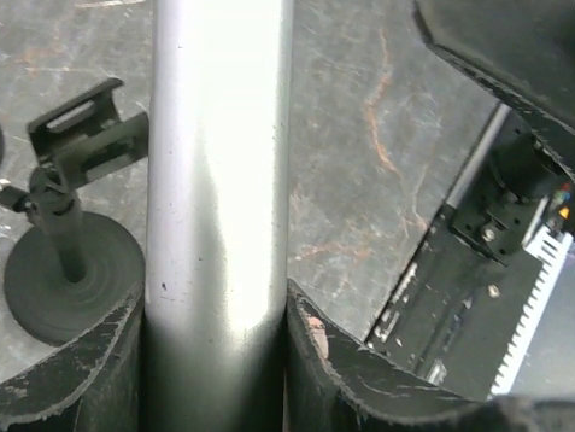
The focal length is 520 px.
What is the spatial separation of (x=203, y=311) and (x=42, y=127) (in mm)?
153

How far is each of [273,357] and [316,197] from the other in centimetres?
39.4

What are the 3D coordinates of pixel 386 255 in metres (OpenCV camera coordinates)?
(0.090, 0.037, 0.500)

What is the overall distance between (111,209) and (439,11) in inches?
13.66

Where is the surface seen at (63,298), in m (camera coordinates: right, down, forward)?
(-0.173, 0.064, 0.382)

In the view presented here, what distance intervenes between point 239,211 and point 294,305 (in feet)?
0.085

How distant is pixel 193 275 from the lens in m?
0.105

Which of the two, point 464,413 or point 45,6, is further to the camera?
point 45,6

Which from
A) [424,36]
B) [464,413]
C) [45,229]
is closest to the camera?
[464,413]

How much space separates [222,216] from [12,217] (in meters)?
0.372

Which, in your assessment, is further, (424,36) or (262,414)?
(424,36)

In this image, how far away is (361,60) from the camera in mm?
578

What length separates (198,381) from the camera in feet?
0.341

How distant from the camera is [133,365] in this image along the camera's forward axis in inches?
3.80

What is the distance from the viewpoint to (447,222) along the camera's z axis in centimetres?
53.2

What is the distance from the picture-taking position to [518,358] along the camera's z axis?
1.637ft

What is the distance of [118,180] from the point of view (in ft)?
1.474

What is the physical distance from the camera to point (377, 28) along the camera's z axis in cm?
60.3

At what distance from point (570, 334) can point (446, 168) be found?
0.195 metres

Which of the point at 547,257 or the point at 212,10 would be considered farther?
the point at 547,257

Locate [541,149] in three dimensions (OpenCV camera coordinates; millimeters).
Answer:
(230, -61, 508)

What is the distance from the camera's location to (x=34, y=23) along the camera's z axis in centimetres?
48.0

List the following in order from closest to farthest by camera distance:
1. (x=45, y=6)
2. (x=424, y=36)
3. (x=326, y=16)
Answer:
(x=424, y=36), (x=45, y=6), (x=326, y=16)
